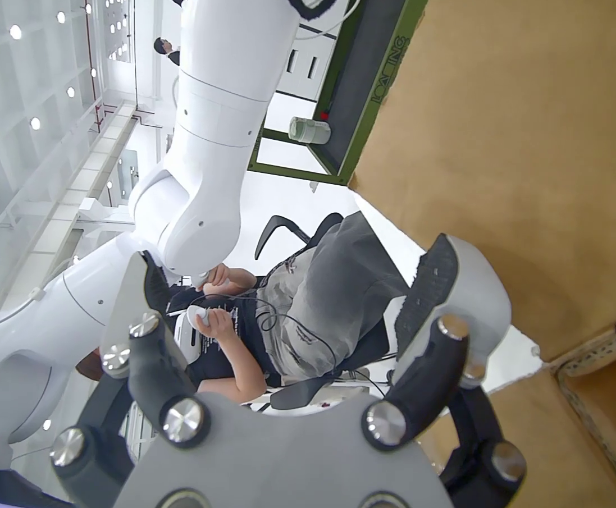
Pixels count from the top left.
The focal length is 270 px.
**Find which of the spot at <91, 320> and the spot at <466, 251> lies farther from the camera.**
The spot at <91, 320>, by depth.

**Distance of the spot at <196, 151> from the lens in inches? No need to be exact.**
Somewhere near 9 inches.

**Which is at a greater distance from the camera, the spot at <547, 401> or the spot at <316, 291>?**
The spot at <316, 291> is deeper.

